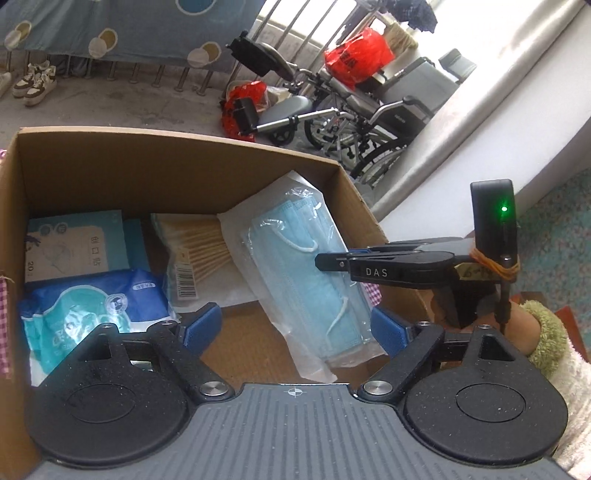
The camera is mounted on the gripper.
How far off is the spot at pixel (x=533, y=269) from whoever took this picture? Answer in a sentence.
In this image, the depth of the spot at pixel (x=533, y=269) is roughly 960 mm.
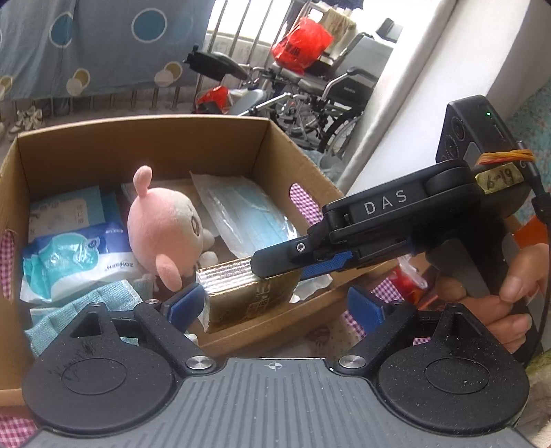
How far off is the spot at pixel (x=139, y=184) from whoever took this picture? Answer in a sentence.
In this image, the depth of the spot at pixel (x=139, y=184) is roughly 206 mm.
